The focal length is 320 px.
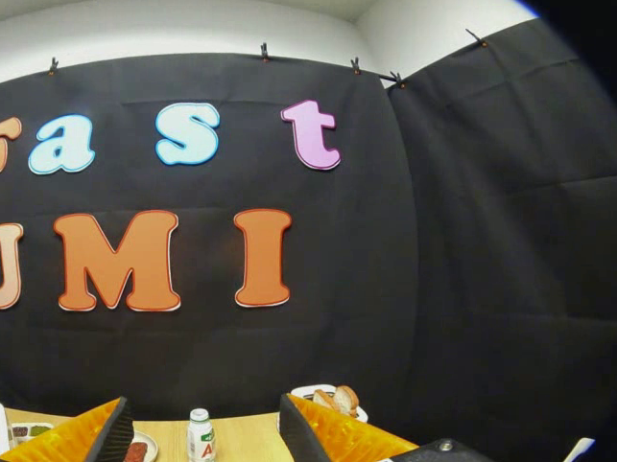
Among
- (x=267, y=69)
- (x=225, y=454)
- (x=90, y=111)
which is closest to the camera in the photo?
(x=225, y=454)

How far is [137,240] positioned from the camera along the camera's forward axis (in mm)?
704

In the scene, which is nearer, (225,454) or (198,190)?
(225,454)

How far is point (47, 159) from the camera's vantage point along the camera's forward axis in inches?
25.03

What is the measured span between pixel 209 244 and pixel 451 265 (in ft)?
2.457

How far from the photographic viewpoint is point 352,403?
0.497 metres

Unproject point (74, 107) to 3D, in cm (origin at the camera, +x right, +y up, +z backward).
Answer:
(-66.2, 47.3, -67.3)

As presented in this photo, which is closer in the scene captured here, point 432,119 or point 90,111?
point 90,111

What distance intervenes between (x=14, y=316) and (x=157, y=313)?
1.558 feet

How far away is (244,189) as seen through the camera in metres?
0.837

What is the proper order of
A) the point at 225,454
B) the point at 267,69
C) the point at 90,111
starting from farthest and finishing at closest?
the point at 267,69
the point at 90,111
the point at 225,454

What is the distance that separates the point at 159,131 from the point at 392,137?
80.6cm

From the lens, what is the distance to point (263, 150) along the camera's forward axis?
0.875 meters

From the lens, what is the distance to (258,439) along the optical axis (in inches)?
22.24

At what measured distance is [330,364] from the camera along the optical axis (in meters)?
0.876

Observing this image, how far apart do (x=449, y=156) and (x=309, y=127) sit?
0.495m

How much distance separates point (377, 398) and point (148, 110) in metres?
1.294

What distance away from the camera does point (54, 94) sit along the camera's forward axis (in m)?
0.647

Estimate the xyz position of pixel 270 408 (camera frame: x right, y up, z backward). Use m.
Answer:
(-0.074, -0.612, -0.796)

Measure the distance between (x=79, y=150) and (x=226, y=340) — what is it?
0.768 metres

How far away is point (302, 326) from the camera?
2.808 ft

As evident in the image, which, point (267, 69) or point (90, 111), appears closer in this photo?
point (90, 111)

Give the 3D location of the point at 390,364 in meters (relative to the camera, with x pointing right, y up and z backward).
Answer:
(0.316, -0.490, -0.945)
